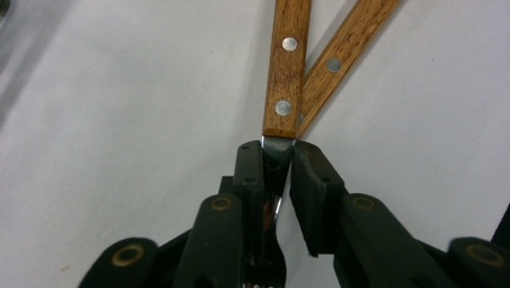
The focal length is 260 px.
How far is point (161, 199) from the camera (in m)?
0.12
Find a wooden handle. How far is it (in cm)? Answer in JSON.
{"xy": [285, 79], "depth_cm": 10.1}
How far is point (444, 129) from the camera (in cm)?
11.8
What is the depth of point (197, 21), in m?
0.12
